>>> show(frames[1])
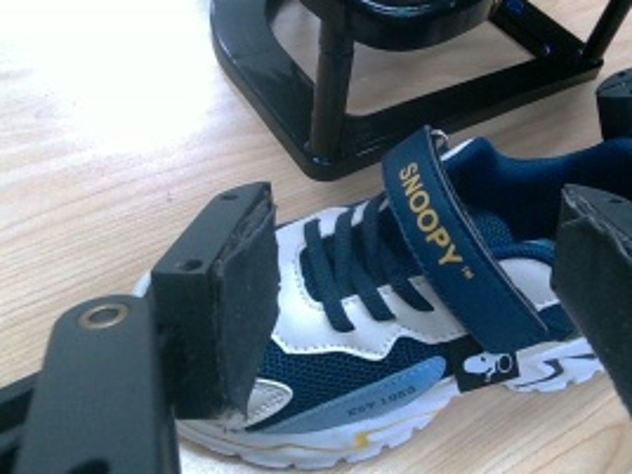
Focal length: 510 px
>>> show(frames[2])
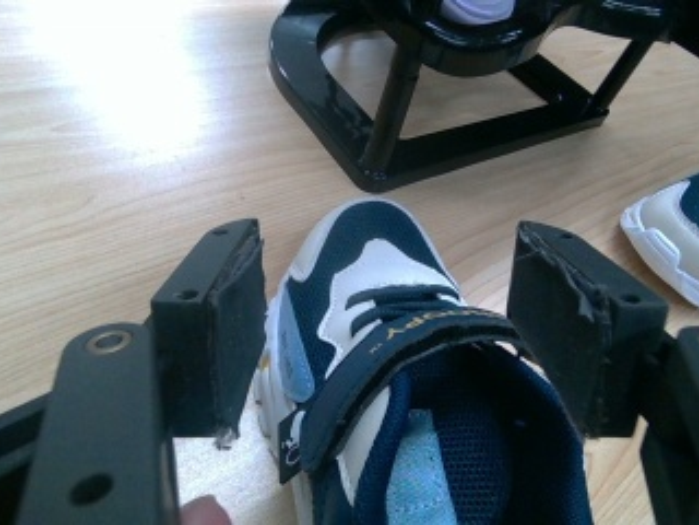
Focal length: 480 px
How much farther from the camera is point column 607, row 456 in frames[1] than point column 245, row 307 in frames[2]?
11.0 centimeters
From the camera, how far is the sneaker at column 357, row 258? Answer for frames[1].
approximately 17.8 centimeters
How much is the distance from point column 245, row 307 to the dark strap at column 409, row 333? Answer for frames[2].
approximately 5.2 centimeters
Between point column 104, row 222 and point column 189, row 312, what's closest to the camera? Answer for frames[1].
point column 189, row 312
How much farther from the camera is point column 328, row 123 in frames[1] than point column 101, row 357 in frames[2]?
19.2 centimeters
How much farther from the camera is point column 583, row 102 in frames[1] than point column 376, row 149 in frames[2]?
7.4 centimeters
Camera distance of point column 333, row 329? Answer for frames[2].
approximately 17.0 centimeters
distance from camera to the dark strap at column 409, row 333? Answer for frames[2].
approximately 13.1 centimeters
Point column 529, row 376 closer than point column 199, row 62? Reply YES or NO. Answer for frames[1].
YES
